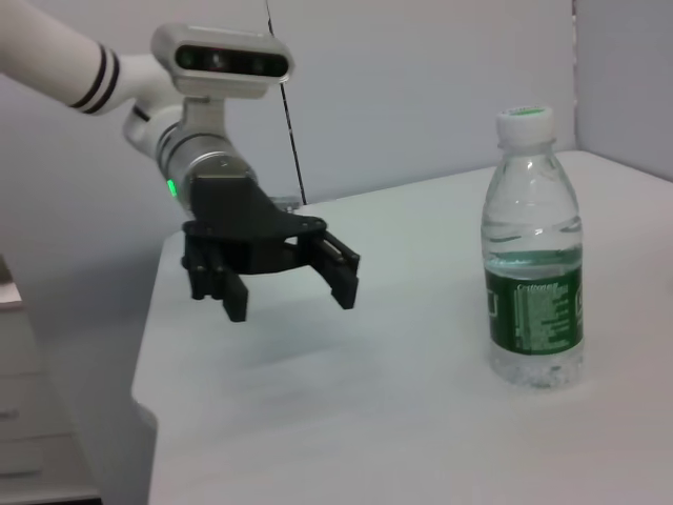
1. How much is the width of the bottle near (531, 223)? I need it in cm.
Close to 5.7 cm.
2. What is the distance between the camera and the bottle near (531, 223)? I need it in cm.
Around 37.5 cm.
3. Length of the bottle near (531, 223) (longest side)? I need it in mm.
Looks like 176 mm.
